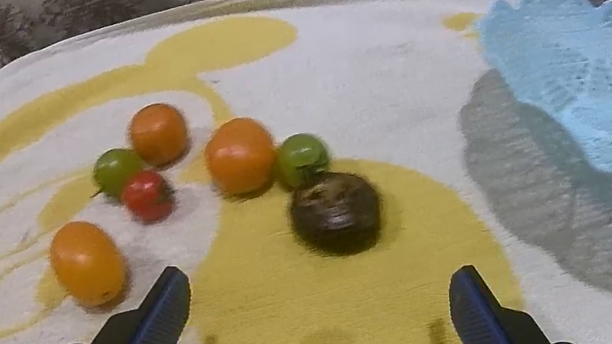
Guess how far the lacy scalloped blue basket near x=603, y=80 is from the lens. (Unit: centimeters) 22.6 centimeters
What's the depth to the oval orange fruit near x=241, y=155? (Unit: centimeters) 20.0 centimeters
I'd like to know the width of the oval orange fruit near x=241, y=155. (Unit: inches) 1.4 inches
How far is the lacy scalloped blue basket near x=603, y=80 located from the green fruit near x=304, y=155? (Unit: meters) 0.212 meters
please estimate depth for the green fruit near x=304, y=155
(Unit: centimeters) 19.6 centimeters
